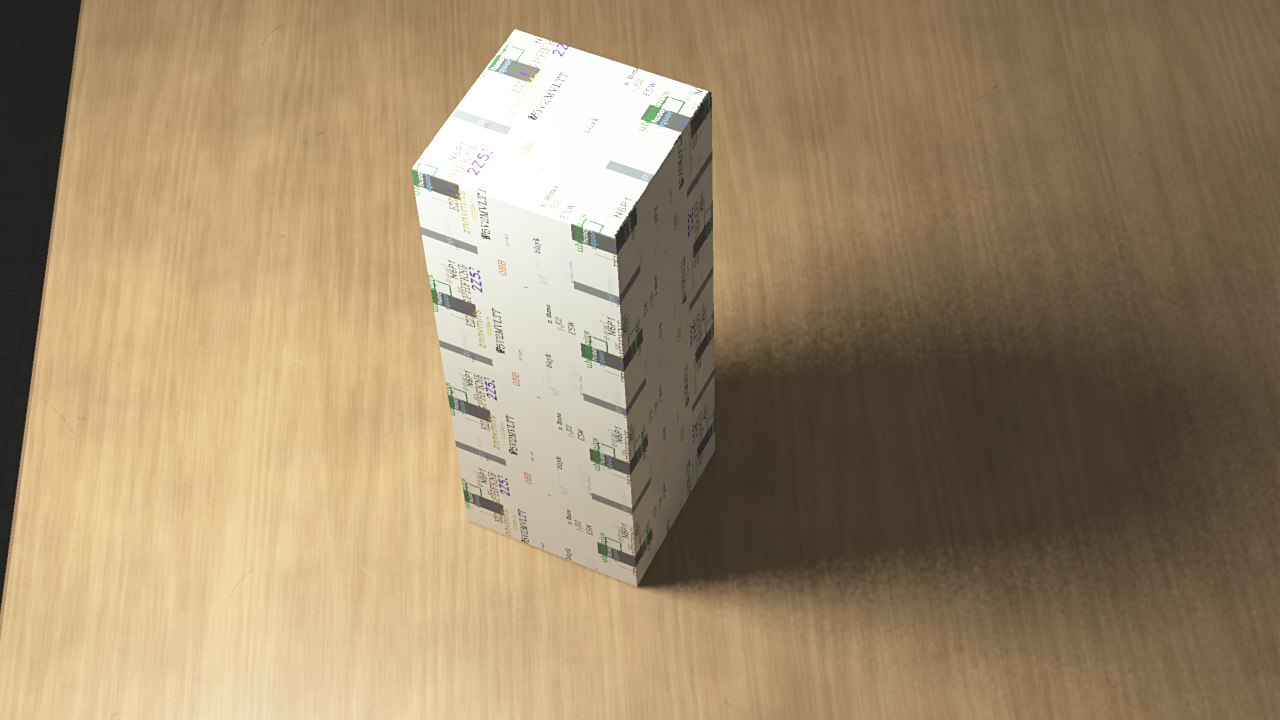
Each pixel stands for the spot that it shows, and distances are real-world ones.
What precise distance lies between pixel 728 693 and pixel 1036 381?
18.3 centimetres

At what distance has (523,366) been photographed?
74.7cm

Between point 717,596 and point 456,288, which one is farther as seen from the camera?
point 717,596

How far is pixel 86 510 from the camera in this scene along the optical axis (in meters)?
0.852

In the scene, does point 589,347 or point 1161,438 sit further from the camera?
point 1161,438

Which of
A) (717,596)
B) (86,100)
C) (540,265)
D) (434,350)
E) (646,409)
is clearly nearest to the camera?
(540,265)

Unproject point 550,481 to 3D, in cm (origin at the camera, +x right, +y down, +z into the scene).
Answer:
(-3.1, 4.3, 79.4)

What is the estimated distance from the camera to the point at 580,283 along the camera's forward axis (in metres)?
0.698

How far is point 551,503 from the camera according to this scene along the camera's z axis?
2.642 feet

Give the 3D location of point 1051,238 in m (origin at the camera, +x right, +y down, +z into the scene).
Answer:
(0.168, -0.050, 0.921)

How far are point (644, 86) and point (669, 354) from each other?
0.099 m

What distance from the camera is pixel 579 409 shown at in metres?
0.751

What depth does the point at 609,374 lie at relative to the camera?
728 mm

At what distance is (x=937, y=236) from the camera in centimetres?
92.4

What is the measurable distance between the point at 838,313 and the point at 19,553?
328 millimetres

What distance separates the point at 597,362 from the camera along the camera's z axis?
726mm

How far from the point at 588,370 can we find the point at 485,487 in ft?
0.343
